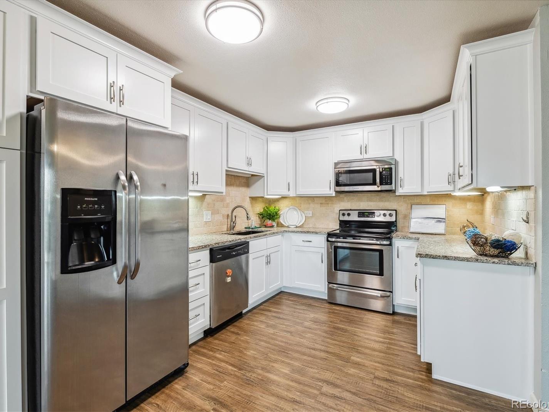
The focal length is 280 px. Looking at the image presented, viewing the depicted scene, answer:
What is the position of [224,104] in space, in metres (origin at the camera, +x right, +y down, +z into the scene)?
(-0.59, -1.19, 3.27)

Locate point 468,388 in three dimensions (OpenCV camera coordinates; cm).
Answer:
(132, 125, 196)

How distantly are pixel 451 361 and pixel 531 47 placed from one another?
6.99 feet

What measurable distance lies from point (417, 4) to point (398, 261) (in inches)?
100

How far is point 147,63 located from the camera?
2.06m

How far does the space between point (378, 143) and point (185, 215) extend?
2767mm

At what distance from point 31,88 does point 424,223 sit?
13.2 feet

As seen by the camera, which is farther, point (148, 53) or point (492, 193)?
point (492, 193)

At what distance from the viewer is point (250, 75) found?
8.23 feet

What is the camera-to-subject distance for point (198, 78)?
2.58 meters

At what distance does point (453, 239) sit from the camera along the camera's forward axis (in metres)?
3.05

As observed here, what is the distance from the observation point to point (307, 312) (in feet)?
10.9

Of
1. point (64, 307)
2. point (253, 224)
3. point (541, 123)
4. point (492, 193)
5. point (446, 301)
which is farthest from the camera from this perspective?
point (253, 224)

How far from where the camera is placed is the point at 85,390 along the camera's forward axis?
1.45 m

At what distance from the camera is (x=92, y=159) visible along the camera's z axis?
58.1 inches

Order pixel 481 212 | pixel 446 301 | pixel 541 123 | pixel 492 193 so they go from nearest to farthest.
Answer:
1. pixel 541 123
2. pixel 446 301
3. pixel 492 193
4. pixel 481 212

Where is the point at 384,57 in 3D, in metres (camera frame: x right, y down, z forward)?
(0.87, -1.18, 2.26)

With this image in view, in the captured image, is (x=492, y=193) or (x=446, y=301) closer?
(x=446, y=301)

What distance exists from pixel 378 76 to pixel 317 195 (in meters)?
1.88

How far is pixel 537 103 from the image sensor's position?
67.7 inches

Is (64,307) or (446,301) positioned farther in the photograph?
(446,301)

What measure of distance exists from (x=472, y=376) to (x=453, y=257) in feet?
2.67

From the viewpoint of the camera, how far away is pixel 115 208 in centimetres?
159
